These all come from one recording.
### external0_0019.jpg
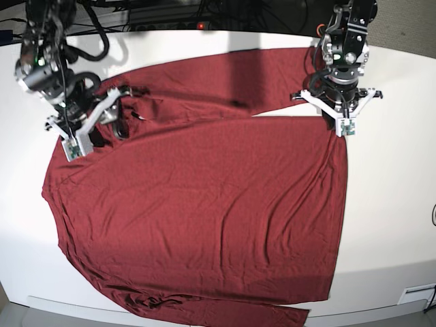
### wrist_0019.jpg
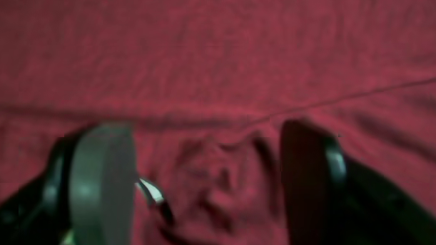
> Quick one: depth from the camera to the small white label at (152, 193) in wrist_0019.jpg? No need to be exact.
214 mm
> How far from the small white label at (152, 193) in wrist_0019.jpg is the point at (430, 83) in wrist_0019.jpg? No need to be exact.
177 mm
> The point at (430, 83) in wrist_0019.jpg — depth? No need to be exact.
243 mm
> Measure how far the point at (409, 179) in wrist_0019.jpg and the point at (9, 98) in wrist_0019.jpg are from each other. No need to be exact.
238 mm
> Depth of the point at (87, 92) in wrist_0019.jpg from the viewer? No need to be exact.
233 mm
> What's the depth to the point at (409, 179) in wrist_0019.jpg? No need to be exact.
225 mm
